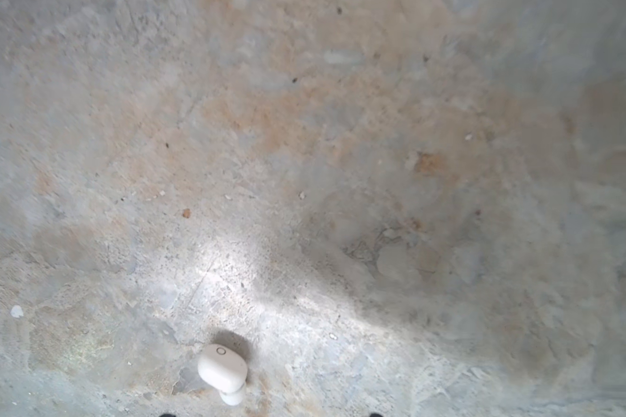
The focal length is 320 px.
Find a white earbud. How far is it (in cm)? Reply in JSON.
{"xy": [222, 368], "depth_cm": 14.2}
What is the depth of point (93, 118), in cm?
12.7
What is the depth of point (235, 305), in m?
0.136
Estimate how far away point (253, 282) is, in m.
0.131
